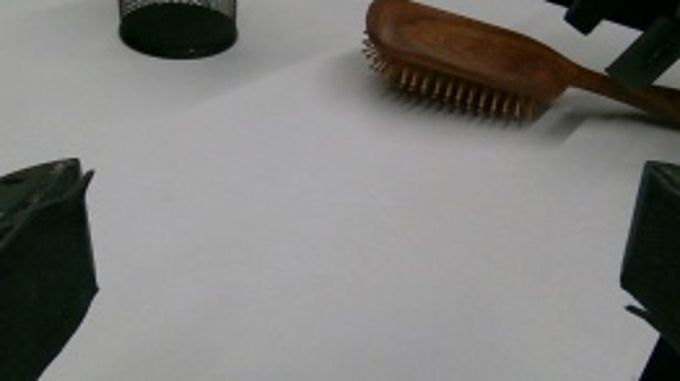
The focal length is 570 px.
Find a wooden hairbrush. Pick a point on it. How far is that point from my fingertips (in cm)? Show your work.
Where the fingertips would meet: at (371, 191), depth ≈ 11.2 cm
Wooden hairbrush: at (460, 60), depth ≈ 33.0 cm
Forward = object depth - fingertip depth = 33.0 - 11.2 = 21.8 cm
Right of the fingertips ≈ 7.2 cm
Down from the fingertips ≈ -7.3 cm
Total distance = √(forward² + right² + down²) = √(21.8² + 7.2² + (-7.3)²) = 24.1 cm
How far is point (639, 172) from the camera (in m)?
0.336
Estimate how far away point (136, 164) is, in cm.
28.5
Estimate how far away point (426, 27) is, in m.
0.341
